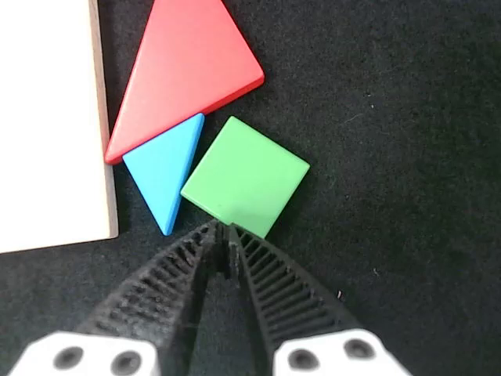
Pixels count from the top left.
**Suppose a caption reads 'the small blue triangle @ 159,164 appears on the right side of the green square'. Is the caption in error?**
yes

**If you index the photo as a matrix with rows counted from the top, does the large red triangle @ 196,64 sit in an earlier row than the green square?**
yes

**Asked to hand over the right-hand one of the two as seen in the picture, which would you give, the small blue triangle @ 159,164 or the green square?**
the green square

